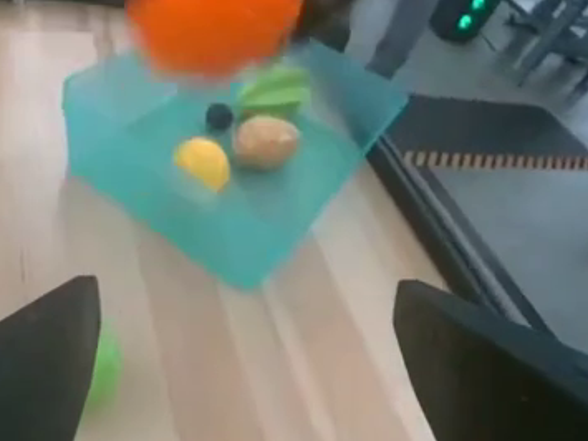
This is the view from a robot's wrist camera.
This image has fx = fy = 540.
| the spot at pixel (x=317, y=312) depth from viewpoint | 0.38 m |
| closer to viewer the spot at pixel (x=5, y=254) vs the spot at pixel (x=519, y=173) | The spot at pixel (x=5, y=254) |
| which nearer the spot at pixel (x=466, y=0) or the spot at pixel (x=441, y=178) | The spot at pixel (x=441, y=178) |
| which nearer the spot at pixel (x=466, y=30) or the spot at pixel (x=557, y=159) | The spot at pixel (x=557, y=159) |
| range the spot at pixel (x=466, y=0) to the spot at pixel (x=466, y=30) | 0.16 m |
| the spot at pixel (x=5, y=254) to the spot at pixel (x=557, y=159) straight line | 2.67 m |
